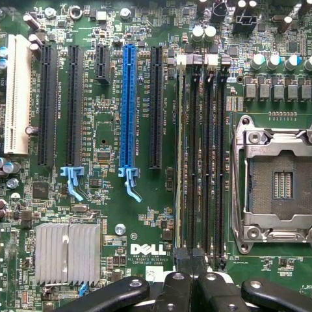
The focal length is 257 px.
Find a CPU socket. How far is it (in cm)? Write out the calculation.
Pixel: (284, 182)
Endpoints: (283, 242), (284, 129)
Size in the image = sqrt((284 - 283)^2 + (242 - 129)^2) = 113 px
Physical size ≈ 8.4 cm
Distance from the camera = focal length * physical size / size in the image = 257 * 8.4 / 113 = 19.1 cm
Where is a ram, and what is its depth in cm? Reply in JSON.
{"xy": [181, 156], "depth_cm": 19.1}
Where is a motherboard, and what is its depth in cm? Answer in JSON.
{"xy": [138, 214], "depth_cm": 19.2}
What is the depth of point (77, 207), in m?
0.192
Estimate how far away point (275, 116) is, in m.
0.194
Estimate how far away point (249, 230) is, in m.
0.187
